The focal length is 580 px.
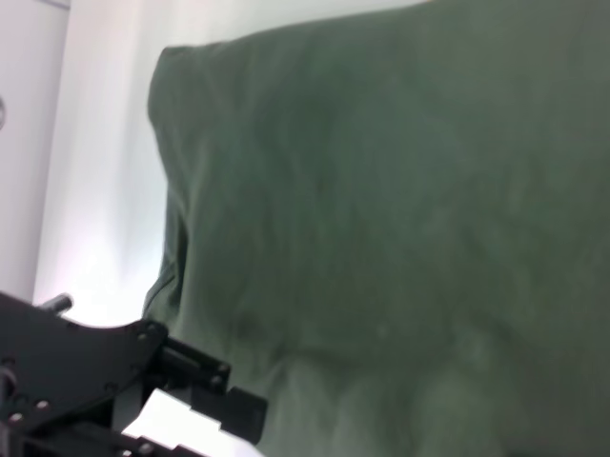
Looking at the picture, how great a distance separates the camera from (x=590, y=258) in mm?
189

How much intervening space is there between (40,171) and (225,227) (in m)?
0.503

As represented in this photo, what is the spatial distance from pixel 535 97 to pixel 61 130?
63.5 cm

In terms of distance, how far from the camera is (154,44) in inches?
19.39

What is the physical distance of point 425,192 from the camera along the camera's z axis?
244mm

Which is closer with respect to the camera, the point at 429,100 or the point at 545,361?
the point at 545,361

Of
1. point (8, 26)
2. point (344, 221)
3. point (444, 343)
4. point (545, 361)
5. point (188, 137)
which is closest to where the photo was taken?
point (545, 361)

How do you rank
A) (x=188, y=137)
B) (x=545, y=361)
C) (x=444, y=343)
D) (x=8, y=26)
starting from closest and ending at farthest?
(x=545, y=361)
(x=444, y=343)
(x=188, y=137)
(x=8, y=26)

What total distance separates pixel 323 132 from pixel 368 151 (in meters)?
0.034

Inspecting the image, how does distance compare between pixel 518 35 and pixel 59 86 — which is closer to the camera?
pixel 518 35

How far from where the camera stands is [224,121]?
1.161ft

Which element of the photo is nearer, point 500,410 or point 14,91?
point 500,410

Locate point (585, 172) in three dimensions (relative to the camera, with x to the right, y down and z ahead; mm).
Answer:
(91, -19, 194)

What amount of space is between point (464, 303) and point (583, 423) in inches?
2.31

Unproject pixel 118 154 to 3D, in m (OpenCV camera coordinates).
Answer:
(-0.181, -0.071, 0.547)

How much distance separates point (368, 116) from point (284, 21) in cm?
10.0

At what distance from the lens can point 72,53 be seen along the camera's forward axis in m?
0.696

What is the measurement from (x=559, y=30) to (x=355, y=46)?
105 millimetres

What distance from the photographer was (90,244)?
0.590m

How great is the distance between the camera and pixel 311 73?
0.306 meters

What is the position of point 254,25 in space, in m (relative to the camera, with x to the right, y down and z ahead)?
(-0.035, -0.127, 0.360)

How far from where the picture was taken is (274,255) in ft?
1.040

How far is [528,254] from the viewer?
208 mm
